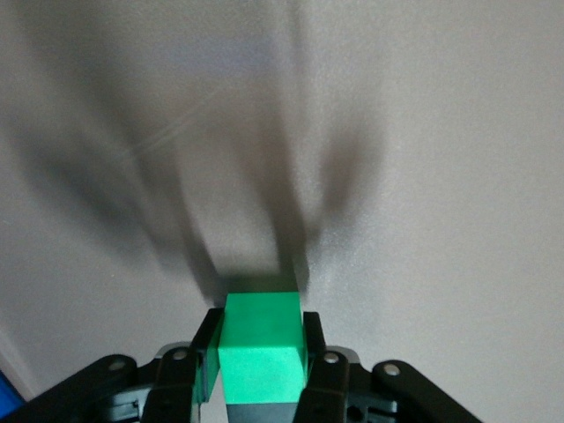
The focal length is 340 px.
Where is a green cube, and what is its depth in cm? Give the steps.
Location: (261, 343)
Edges: (260, 292), (263, 402)
Size in pixels = sqrt((263 - 260)^2 + (402 - 292)^2) = 110 px
Physical size ≈ 4.6 cm
Depth = focal length * physical size / size in pixels = 340 * 4.6 / 110 = 14.2 cm
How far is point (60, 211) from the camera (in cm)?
13.3
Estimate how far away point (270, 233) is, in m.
0.140
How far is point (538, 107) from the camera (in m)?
0.116
